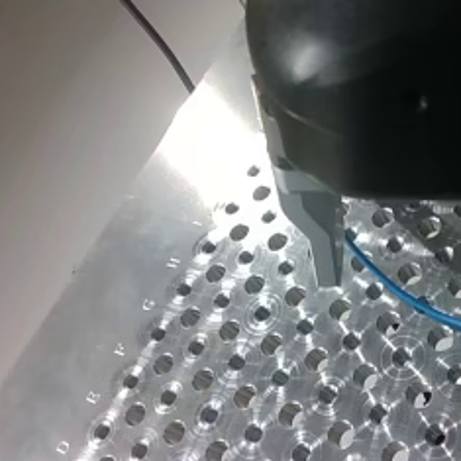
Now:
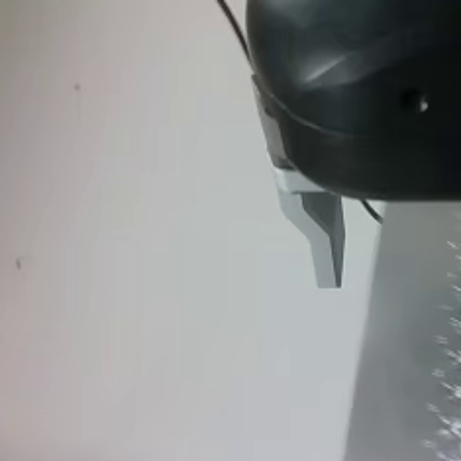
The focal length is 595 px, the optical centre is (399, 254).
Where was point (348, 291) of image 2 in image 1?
[103, 197]
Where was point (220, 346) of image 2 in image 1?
out of view
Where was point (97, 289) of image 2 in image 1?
out of view
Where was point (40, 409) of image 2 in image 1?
out of view
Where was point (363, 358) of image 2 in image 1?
[79, 277]
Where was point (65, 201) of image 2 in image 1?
out of view
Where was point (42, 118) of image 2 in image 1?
out of view
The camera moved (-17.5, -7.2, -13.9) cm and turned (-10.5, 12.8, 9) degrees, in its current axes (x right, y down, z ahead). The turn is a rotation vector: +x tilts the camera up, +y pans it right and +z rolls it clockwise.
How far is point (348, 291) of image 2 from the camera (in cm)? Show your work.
Same point in image 1: (103, 197)
Lens distortion: small
Corrected for the turn = (103, 197) rotated by (10.5, -12.8, -9) degrees = (-116, 134)
Parallax in x = -116 − 348 = -464 px
Pixels from centre = -116 − 399 = -515 px
Depth = (focal length × move right − pixels from centre × move ahead) / parallax = (595 × (-17.5) − (-515) × (-13.9)) / (-464) = (-10412.5 − 7158.5) / (-464) = -17571 / (-464) = 37.9 cm
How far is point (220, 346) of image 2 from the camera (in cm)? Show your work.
Same point in image 1: out of view, so can't triangulate
Depth by eye ≈ 38.3 cm
